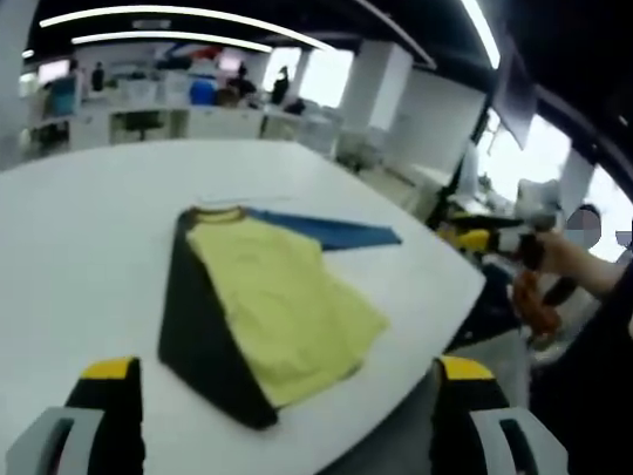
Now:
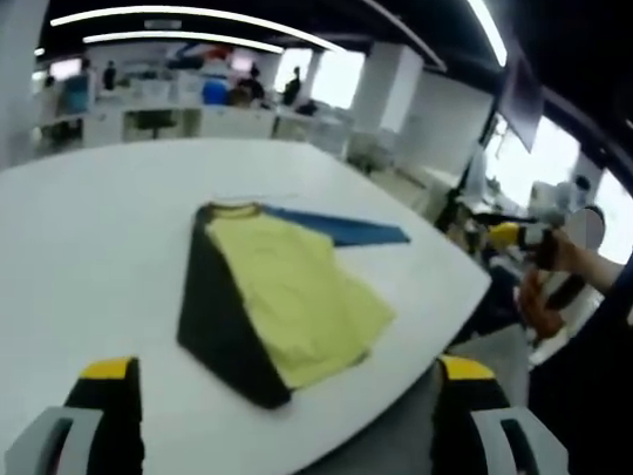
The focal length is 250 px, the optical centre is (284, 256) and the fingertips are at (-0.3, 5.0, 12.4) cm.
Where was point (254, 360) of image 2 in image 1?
[238, 378]
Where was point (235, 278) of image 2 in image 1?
[216, 289]
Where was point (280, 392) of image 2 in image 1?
[266, 411]
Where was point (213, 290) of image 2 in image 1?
[194, 301]
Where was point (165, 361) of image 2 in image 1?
[149, 375]
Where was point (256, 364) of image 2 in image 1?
[239, 382]
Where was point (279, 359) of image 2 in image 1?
[264, 376]
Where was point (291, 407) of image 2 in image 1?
[279, 427]
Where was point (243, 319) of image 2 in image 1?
[225, 333]
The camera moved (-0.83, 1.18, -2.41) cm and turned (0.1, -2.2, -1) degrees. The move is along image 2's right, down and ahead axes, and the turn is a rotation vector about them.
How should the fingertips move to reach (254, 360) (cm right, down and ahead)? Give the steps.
Match in image 1: (238, 378)
Lens distortion: too large to triangulate
Depth ≈ 27.6 cm
Right of the camera ≈ -3.5 cm
Down from the camera ≈ 12.3 cm
Offset = (right, down, depth) - fingertips = (-3.5, 12.3, 27.6) - (-0.3, 5.0, 12.4) = (-3.2, 7.3, 15.2) cm
If I closed now, would that point be between the fingertips? no
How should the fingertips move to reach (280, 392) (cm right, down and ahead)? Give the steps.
Match in image 1: (266, 411)
Lens distortion: too large to triangulate
Depth ≈ 25.1 cm
Right of the camera ≈ -0.6 cm
Down from the camera ≈ 15.3 cm
Offset = (right, down, depth) - fingertips = (-0.6, 15.3, 25.1) - (-0.3, 5.0, 12.4) = (-0.3, 10.3, 12.7) cm
If I closed now, would that point be between the fingertips? no
